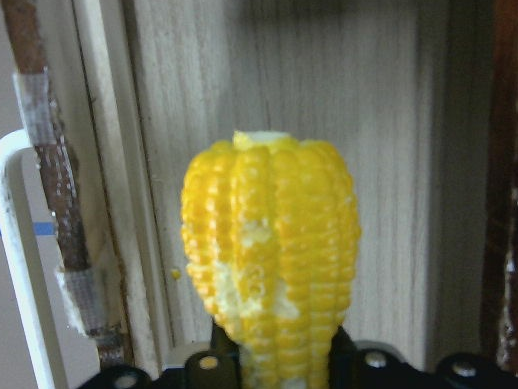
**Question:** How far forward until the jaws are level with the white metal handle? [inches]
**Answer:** 0.7

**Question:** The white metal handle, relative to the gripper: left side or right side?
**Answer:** left

